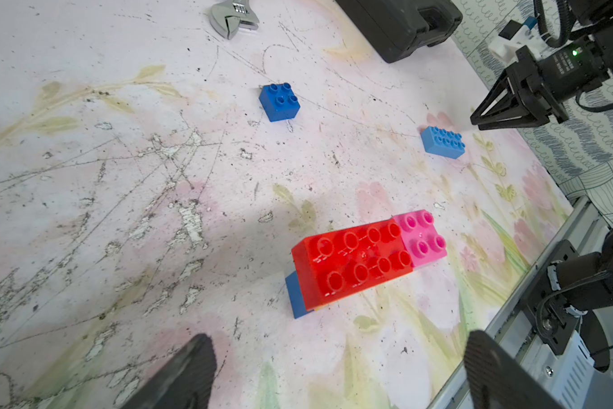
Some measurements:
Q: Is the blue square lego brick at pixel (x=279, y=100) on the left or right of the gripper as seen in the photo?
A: left
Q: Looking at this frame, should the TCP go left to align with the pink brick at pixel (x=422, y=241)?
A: no
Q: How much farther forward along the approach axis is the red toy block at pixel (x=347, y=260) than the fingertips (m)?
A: 0.062 m
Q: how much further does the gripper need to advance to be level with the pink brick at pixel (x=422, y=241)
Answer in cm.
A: 8.5 cm
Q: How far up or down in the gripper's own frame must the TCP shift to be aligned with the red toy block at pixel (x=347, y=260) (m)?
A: 0.020 m down
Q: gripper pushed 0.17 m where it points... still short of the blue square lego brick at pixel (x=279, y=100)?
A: yes
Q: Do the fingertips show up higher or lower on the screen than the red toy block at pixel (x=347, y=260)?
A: lower
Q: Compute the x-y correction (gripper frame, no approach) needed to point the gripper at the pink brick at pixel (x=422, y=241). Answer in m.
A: 0.050 m right, 0.026 m down
